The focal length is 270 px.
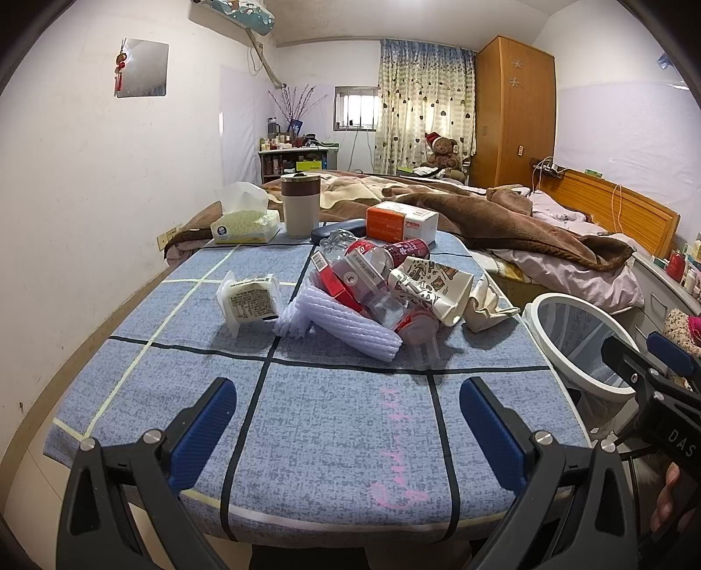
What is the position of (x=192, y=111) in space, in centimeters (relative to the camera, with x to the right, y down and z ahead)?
(-101.9, -126.2, 123.3)

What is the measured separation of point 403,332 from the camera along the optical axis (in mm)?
267

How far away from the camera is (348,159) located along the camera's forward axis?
2620 millimetres

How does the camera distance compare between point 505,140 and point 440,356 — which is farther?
point 505,140

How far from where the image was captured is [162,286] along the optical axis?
382 millimetres

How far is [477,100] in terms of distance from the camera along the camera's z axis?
6.255 ft

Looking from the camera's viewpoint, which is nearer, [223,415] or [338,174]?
[223,415]

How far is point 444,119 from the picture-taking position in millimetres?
2190

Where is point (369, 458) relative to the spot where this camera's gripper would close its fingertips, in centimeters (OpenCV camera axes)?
(1.7, 8.1, 4.6)

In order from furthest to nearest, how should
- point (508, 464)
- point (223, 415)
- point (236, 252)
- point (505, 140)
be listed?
point (505, 140) > point (236, 252) > point (223, 415) > point (508, 464)

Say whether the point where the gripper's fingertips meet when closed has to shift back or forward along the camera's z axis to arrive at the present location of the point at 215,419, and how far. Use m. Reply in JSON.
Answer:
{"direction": "back", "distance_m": 0.044}

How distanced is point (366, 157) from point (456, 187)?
1.33 m

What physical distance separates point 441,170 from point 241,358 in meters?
2.64

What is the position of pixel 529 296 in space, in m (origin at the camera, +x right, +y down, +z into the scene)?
(0.595, -0.020, 0.739)

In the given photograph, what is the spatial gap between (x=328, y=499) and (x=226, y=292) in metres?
0.23

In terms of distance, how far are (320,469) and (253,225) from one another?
47.7 cm

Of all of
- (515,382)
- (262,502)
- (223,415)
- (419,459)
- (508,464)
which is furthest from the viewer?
(515,382)

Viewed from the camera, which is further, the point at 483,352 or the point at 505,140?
the point at 505,140

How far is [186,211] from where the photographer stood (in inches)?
58.48

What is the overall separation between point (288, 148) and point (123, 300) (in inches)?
79.70

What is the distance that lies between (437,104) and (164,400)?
3070mm

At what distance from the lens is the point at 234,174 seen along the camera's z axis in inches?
77.26

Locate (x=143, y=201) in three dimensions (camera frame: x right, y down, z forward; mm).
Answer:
(-1110, -551, 1081)

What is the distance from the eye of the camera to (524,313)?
34.8cm

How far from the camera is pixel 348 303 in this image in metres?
0.28

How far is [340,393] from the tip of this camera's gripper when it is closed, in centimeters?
11.0

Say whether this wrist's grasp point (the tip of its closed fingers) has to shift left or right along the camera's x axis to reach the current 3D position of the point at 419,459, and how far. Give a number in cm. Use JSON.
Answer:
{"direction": "right", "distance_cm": 5.5}
